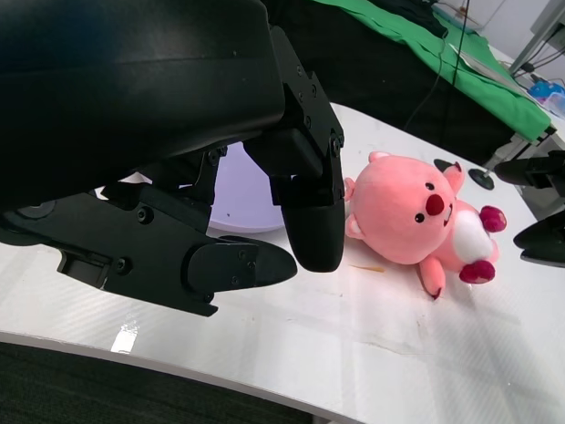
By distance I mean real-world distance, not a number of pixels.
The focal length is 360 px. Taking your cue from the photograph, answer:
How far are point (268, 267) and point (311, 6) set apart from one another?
1.03 metres

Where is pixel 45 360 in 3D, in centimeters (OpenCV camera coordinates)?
(-53.2, 33.4, 81.5)

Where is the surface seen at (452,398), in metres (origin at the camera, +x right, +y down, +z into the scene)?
(0.156, 0.171, 0.327)

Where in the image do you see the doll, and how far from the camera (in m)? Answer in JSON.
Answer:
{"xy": [422, 221], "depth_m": 0.366}

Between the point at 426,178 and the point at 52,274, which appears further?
the point at 426,178

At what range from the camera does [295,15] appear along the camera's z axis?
3.284 feet

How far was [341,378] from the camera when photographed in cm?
29.6

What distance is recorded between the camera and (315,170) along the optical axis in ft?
0.42

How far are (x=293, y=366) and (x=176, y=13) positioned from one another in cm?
27.3

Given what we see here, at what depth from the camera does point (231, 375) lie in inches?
10.33

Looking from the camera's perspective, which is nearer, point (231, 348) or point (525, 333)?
point (231, 348)

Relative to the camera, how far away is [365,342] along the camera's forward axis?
332 mm

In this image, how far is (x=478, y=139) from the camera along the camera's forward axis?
1122mm

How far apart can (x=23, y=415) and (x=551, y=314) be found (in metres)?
0.97

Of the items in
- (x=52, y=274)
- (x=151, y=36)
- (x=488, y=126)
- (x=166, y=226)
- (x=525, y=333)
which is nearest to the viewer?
(x=151, y=36)

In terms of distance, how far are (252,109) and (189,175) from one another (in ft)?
0.17

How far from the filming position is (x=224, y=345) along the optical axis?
10.85 inches

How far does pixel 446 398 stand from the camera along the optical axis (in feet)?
1.06
